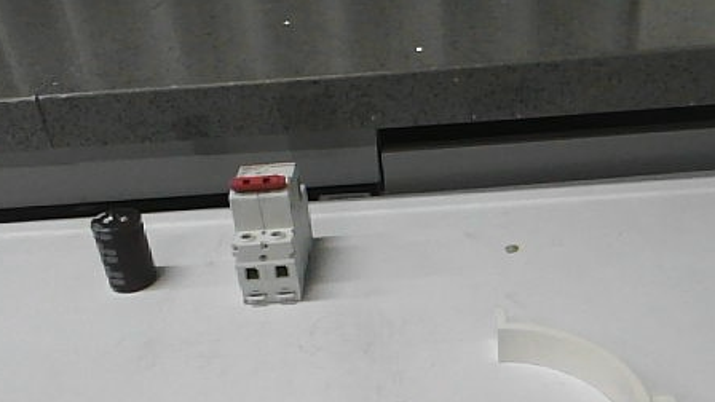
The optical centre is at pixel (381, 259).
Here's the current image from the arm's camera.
(1) Using a camera-centered coordinate system with x right, y up, z backward, where is the black cylinder, in centimetres?
Solution: -15.8, 1.8, -47.6
(2) In centimetres, what is the displacement from the camera's optical center to the white breaker? Use the axes x right, y up, z backward.
Solution: -6.4, 0.7, -45.1
